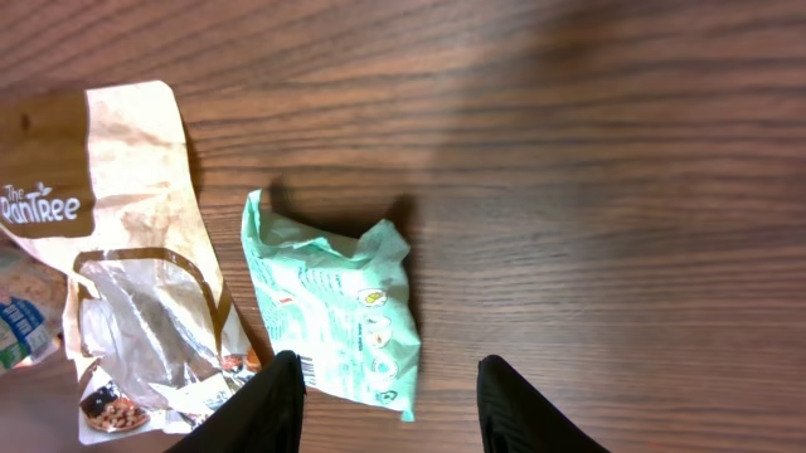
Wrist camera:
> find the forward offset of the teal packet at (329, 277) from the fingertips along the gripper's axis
62 mm
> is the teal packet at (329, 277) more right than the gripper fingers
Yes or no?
no
